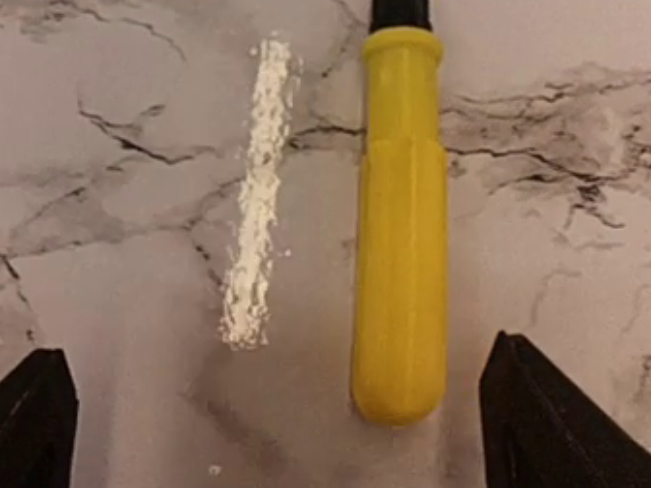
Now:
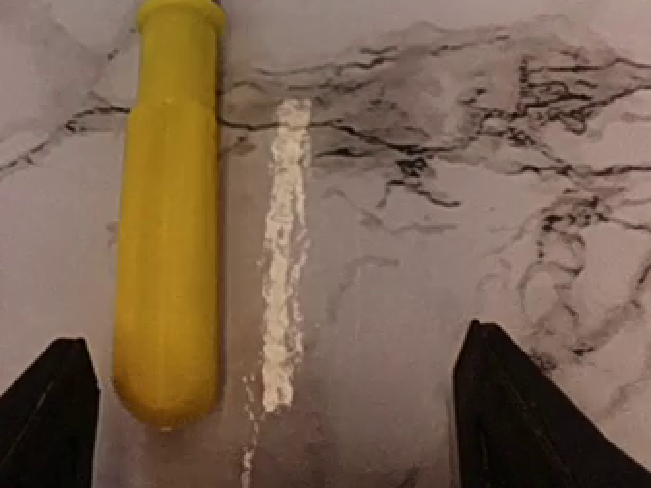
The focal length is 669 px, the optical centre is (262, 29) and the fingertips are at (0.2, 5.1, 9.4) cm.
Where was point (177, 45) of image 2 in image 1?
[412, 83]
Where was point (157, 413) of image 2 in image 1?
[400, 414]
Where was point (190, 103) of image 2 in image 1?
[427, 141]
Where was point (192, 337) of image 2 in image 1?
[435, 347]
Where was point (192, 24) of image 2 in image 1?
[423, 62]
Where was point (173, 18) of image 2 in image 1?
[406, 55]
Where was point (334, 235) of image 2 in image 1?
[532, 250]
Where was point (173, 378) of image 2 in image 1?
[417, 383]
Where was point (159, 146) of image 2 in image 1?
[403, 178]
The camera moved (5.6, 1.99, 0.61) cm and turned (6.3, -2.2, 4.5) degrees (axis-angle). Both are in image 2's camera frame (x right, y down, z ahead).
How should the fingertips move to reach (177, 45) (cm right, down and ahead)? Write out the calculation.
Match in image 1: (412, 83)
Lens distortion: small
Without the rotation = (412, 83) rotated by (-6.3, 2.2, -4.5) degrees = (448, 145)
Shift in x = 448 - 177 = 271 px
Pixels from centre = 448 - 262 = 186 px
Depth = (focal length * move right - pixels from centre * move ahead) / shift = (669 * 5.6 - 186 * 0.61) / 271 = (3746.4 - 113.46) / 271 = 3632.94 / 271 = 13.4 cm
Right of the camera = (x - centre x) * depth / focal length = (177 - 262) * 13.4 / 669 = -1.7 cm
Down from the camera = (y - centre y) * depth / focal length = (45 - 29) * 13.4 / 669 = 0.3 cm
Offset = (right, down, depth) - fingertips = (-1.7, 0.3, 13.4) - (0.2, 5.1, 9.4) = (-1.9, -4.8, 4.0) cm
Between the fingers? no
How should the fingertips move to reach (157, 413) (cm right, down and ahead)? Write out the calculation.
Match in image 1: (400, 414)
Lens distortion: too large to triangulate
Depth ≈ 9.3 cm
Right of the camera ≈ -1.7 cm
Down from the camera ≈ 6.1 cm
Offset = (right, down, depth) - fingertips = (-1.7, 6.1, 9.3) - (0.2, 5.1, 9.4) = (-1.9, 1.0, -0.1) cm
Between the fingers? yes
